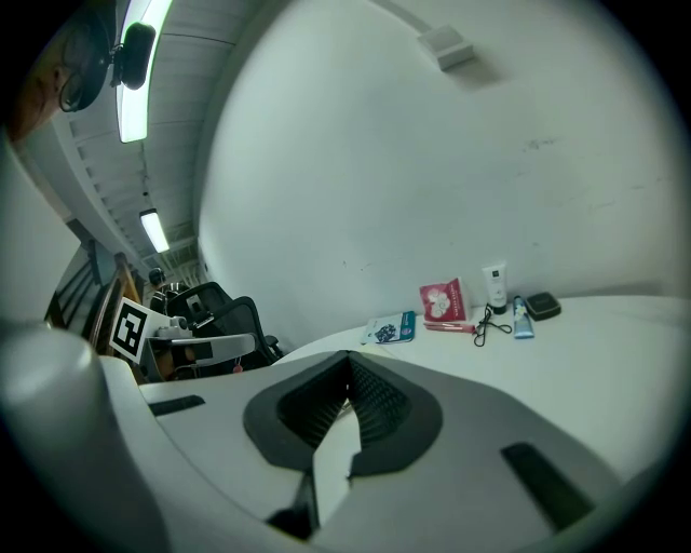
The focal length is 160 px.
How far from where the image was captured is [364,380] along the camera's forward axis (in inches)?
3.23

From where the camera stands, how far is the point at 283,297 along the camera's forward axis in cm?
89.8

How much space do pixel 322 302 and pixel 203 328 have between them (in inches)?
22.68

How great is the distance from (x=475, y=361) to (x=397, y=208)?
0.359m

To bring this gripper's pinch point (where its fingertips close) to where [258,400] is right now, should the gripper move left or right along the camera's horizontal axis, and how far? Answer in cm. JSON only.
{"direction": "left", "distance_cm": 2.8}

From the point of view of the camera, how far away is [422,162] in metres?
0.293

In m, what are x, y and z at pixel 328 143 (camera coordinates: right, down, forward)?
(-0.049, -0.373, 0.394)

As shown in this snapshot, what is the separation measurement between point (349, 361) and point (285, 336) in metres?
1.212

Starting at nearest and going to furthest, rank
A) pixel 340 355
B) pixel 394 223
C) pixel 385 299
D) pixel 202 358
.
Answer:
pixel 340 355
pixel 202 358
pixel 394 223
pixel 385 299

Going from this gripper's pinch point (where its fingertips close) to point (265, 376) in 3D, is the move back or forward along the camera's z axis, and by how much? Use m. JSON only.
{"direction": "back", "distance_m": 0.037}

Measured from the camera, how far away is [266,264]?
2.873 ft

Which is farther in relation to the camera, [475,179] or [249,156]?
[249,156]

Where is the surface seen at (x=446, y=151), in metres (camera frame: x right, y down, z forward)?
(0.205, -0.248, 0.256)

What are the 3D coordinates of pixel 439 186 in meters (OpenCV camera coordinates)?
(0.199, -0.184, 0.294)

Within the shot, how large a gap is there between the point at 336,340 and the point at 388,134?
594 mm

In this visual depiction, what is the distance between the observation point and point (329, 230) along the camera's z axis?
51.7 centimetres

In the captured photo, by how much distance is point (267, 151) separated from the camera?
544 mm

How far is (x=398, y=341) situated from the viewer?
36.9cm

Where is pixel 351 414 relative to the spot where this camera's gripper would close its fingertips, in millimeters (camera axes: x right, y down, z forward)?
(17, 209, 141)

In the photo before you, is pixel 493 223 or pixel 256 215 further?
pixel 256 215

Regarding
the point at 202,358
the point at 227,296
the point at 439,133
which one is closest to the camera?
the point at 202,358

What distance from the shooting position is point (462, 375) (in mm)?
216

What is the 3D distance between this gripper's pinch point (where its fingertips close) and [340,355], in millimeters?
11

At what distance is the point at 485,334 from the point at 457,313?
0.081 metres

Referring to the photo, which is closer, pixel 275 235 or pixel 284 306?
pixel 275 235

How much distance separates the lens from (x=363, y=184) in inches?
15.44

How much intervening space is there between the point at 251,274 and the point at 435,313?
1.177m
